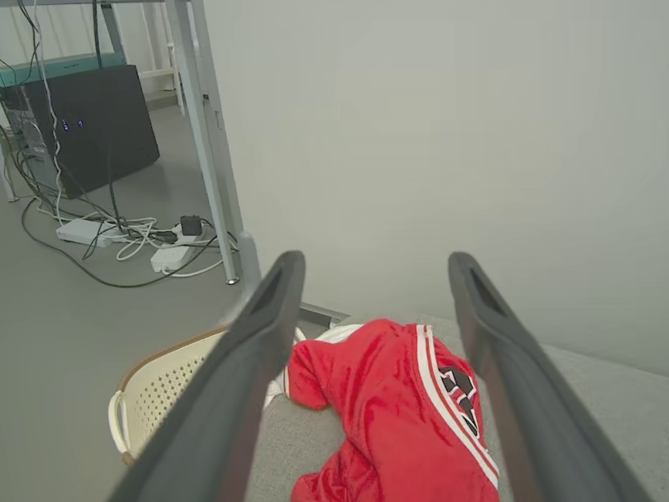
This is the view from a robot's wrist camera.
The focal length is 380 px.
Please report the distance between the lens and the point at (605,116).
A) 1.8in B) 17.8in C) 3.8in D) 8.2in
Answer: B
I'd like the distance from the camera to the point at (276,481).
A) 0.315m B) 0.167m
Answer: A
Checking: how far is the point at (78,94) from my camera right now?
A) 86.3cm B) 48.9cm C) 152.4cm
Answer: C
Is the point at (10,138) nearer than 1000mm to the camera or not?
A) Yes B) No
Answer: B
